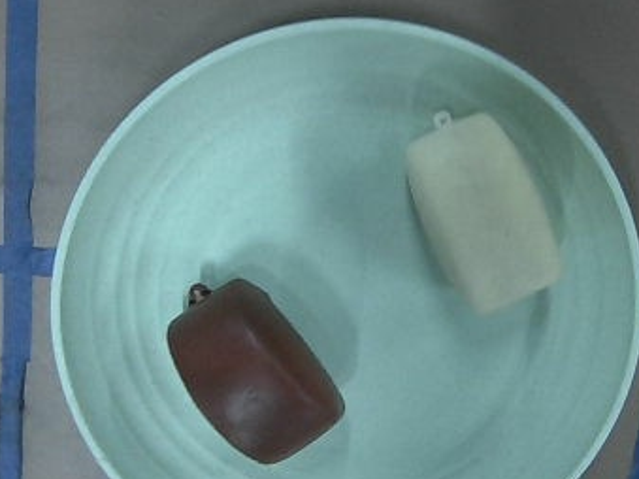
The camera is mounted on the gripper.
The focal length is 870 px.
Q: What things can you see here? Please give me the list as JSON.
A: ["pale green round plate", "dark brown oblong object with a small loop", "cream oblong object with a small loop", "blue tape", "greyish brown surface"]
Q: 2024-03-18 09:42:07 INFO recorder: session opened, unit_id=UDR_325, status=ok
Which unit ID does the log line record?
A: UDR_325
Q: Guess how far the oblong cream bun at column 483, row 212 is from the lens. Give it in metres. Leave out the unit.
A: 0.279
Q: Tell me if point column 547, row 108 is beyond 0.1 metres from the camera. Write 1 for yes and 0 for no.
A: 1
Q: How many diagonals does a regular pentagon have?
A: A regular pentagon has five diagonals.
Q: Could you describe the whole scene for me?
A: A pale green round plate sits on a greyish brown surface, seen from above. On it lie two oblong objects with rounded edges, a dark brown one at the lower left and a cream one at the upper right. Strips of blue tape run along the left side of the surface.
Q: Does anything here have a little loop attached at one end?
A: Yes, there is a little loop at one end of each oblong object.
